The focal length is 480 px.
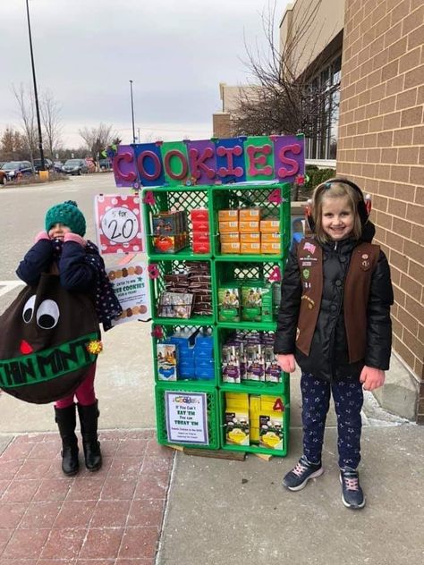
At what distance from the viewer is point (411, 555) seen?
2.33 metres

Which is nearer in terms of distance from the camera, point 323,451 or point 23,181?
point 323,451

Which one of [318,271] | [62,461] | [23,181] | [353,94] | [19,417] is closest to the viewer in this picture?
[318,271]

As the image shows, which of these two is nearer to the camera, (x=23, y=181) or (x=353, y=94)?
(x=353, y=94)

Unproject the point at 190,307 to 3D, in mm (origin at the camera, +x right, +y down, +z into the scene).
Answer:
(-137, 160, 3111)

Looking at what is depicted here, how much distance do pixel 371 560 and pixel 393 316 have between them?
6.87 ft

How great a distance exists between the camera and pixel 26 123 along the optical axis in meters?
43.7

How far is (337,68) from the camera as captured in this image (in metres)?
11.8

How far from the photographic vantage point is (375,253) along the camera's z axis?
2449 millimetres

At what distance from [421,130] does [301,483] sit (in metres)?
2.40

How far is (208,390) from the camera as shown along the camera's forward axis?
3.16 m

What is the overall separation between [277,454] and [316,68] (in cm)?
1284

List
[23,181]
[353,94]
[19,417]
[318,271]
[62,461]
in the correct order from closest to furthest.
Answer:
[318,271] < [62,461] < [19,417] < [353,94] < [23,181]

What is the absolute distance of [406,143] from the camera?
11.4 ft

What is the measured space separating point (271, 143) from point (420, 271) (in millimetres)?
1433

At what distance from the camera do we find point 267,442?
3.17 meters

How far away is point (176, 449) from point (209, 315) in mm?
973

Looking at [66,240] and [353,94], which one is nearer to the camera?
[66,240]

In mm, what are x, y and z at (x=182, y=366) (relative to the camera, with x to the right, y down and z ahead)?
(-204, 574, 3250)

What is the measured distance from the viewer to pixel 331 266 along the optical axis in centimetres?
251

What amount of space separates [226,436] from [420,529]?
127 cm

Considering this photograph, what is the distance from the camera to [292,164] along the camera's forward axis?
277 centimetres

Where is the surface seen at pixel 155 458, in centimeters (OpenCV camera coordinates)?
(-38, 118, 320)
